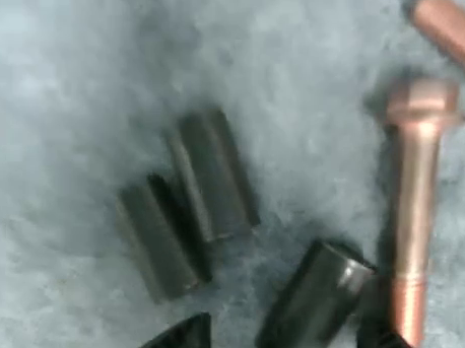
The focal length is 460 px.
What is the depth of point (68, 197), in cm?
14.6
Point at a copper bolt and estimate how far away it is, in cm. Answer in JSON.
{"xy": [413, 202], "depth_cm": 11.0}
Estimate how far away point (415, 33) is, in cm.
11.6
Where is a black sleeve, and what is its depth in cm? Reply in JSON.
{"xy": [315, 306], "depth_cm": 11.4}
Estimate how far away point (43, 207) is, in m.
0.148
